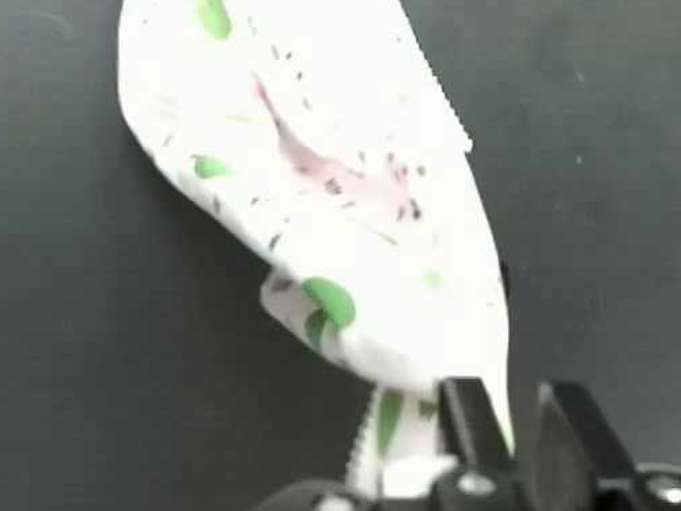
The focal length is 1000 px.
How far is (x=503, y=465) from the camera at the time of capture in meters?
0.133

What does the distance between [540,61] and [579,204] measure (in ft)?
0.181

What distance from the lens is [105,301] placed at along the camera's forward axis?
1.145 feet

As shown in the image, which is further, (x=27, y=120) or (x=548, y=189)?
(x=548, y=189)

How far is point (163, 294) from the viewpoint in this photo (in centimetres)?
35.3

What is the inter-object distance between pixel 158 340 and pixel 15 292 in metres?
0.051

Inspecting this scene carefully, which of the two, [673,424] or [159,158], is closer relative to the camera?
[159,158]

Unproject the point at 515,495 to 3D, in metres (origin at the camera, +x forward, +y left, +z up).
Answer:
(0.124, -0.022, -0.030)

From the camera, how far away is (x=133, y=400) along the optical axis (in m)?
0.359

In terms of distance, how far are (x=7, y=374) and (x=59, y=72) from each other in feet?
0.346

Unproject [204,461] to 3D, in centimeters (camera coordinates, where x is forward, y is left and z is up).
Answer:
(36.9, 5.1, -7.7)

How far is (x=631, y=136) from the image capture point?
0.376 m

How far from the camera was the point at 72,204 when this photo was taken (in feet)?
1.117

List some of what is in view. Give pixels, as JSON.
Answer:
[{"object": "cloth", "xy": [336, 167]}]

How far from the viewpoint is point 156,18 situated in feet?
1.084

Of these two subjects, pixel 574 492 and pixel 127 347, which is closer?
pixel 574 492

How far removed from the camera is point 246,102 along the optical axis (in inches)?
13.10

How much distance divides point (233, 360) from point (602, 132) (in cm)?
16.0
